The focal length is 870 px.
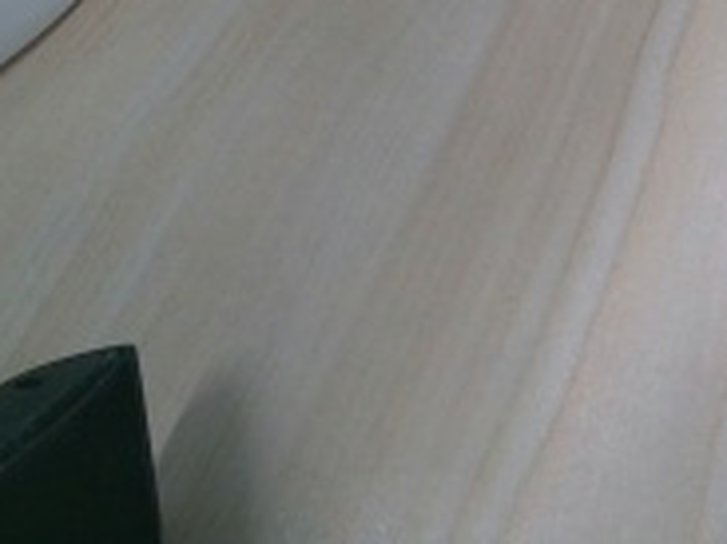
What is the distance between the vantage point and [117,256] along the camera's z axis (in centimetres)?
11.9

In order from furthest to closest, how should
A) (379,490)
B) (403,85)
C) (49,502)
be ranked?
1. (403,85)
2. (379,490)
3. (49,502)

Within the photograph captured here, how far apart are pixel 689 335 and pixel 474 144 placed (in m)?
0.04

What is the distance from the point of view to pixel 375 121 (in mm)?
126

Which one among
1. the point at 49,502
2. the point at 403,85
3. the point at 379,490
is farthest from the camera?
the point at 403,85

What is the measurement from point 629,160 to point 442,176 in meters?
0.03

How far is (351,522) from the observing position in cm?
9.7

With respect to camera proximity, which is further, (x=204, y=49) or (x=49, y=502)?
(x=204, y=49)

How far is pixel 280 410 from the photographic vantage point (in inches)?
4.14

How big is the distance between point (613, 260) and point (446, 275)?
0.02m

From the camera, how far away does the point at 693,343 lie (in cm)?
10.3

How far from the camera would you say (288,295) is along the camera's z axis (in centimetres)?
11.3

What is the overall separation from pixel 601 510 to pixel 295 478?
0.04 m

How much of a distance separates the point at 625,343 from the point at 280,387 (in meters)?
0.04

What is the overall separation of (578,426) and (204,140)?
6.6 centimetres

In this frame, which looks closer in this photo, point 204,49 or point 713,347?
point 713,347

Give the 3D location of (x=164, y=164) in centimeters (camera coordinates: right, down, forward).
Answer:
(-2.7, -1.5, 12.6)

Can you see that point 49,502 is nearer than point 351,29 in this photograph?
Yes

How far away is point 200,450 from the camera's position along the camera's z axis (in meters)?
0.10

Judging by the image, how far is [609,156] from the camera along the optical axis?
0.391 ft

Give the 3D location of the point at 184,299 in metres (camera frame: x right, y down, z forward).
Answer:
(-0.022, 0.004, 0.115)

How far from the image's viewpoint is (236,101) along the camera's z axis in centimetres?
13.1

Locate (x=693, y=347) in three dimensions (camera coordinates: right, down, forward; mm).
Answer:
(41, 9, 103)
